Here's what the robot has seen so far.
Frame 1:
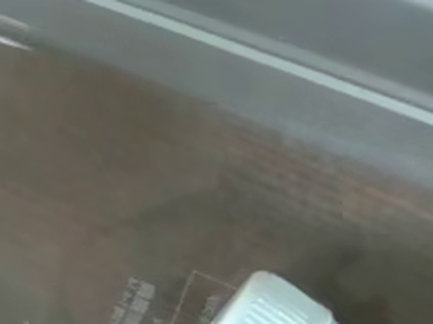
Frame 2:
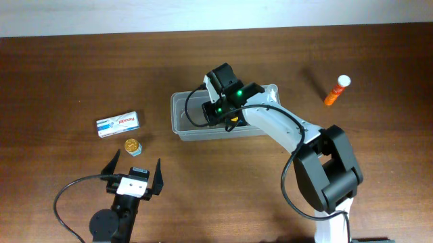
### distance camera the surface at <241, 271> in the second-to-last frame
14.9 cm.

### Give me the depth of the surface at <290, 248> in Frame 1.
14.9 cm.

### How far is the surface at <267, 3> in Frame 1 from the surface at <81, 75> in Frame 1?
4.3 cm.

